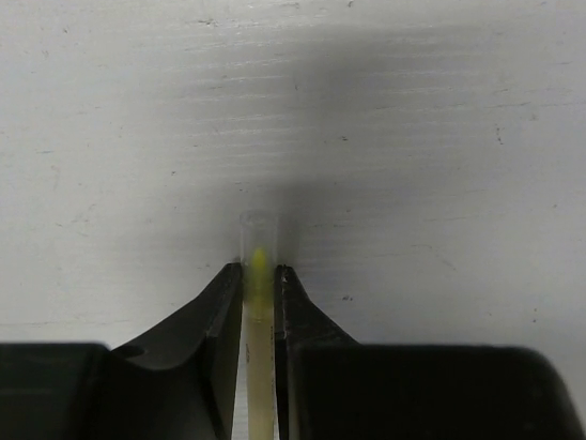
Prompt: Distance from camera: which is greater, the desk at pixel <101, 127> or the yellow stick at pixel <260, 384>?
Response: the yellow stick

Prompt: does the surface at <94, 234> sit further than 7 cm away from the lens
Yes or no?
Response: yes

Prompt: So how far away from us is the surface at <0, 31> in this picture (centimetres)?
Response: roughly 11.7 cm

Prompt: Estimate how far from the lens the surface at <18, 338> is. Use centimetres.
Response: roughly 17.3 cm

Prompt: Please tell me the depth of the surface at <71, 141> as seen from the camera. Use centimetres.
Response: roughly 13.1 cm

Prompt: Is it more than 7 cm from the camera to the surface at <103, 163>? Yes or no?
Response: yes

Prompt: What distance is there between the desk at pixel <101, 127> and the yellow stick at pixel <260, 384> (centimetres)?
Response: roughly 11.1 cm

Prompt: i need the depth for the surface at <557, 120>
Use centimetres.
Response: roughly 12.1 cm

